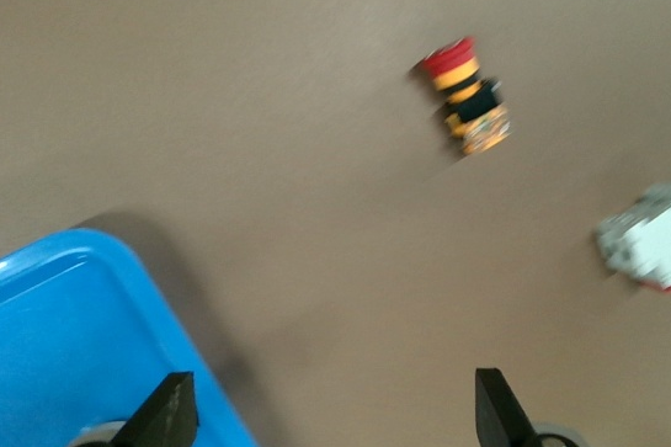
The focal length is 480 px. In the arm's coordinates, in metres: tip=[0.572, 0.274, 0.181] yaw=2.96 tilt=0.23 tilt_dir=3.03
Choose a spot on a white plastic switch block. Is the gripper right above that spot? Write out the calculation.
White plastic switch block: pixel (653, 243)
Where the gripper would land: (289, 264)
Gap right in the image ≈ 0.290 m
Gap up in the image ≈ 0.004 m
Image right, in the arm's axes = (cos(yaw), sin(yaw)) = (cos(2.96), sin(2.96)) = (-0.984, 0.181)
Image up, in the arm's axes = (-sin(yaw), cos(yaw)) = (-0.181, -0.984)
Move = gap right × image right + gap up × image up = 0.290 × (-0.984, 0.181) + 0.004 × (-0.181, -0.984) = (-0.286, 0.049) m
Target = tip + move = (0.572, 0.274) + (-0.286, 0.049) = (0.286, 0.323) m
Length of the move = √((-0.286)² + 0.049²) = 0.290 m
Lined up (within 0.02 m)? 0.290 ≥ 0.02, so no
